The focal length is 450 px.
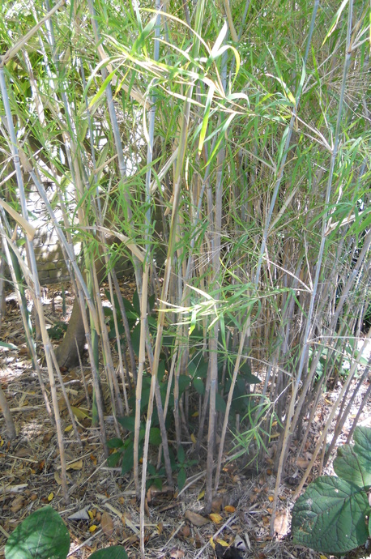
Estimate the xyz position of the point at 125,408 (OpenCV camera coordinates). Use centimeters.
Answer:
(-22, 48, 166)

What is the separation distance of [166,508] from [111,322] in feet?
2.25

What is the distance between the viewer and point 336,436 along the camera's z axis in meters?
1.49

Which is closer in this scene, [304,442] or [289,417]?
[289,417]

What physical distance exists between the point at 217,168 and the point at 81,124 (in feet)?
1.33

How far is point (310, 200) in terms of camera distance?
123cm

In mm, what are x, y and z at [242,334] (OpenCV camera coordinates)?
(140, 134, 1101)

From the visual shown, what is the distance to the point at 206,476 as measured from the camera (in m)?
1.46

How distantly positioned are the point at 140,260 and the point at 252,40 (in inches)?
23.9

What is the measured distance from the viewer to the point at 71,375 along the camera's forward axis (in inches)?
81.7

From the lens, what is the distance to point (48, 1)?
1.03 meters

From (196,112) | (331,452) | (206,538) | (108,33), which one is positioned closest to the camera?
(108,33)

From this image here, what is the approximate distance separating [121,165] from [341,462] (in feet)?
3.53

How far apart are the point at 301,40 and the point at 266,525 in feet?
4.65

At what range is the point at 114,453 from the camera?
1.50 meters

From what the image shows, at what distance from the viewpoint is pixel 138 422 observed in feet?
4.06

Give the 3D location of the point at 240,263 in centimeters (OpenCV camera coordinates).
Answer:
(16, -4, 127)

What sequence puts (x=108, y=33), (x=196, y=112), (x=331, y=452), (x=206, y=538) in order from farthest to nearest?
1. (x=331, y=452)
2. (x=206, y=538)
3. (x=196, y=112)
4. (x=108, y=33)

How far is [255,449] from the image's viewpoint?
157 cm

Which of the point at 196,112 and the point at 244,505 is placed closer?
the point at 196,112

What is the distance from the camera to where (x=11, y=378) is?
2080 mm

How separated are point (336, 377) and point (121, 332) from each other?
102cm
